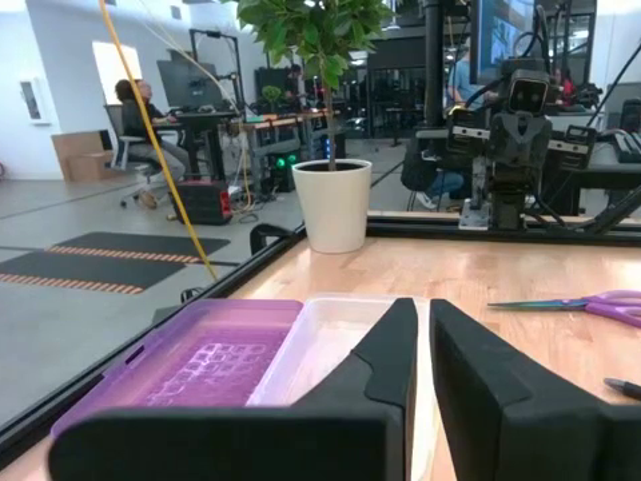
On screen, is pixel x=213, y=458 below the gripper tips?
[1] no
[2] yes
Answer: [2] yes
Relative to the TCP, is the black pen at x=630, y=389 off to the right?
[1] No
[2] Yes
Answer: [2] Yes
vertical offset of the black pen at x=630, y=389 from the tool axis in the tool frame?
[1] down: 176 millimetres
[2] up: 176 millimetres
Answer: [1] down: 176 millimetres
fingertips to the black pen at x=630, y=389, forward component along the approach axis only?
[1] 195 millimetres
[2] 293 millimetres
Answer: [1] 195 millimetres
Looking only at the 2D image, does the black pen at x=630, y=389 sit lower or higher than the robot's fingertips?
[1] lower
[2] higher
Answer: [1] lower
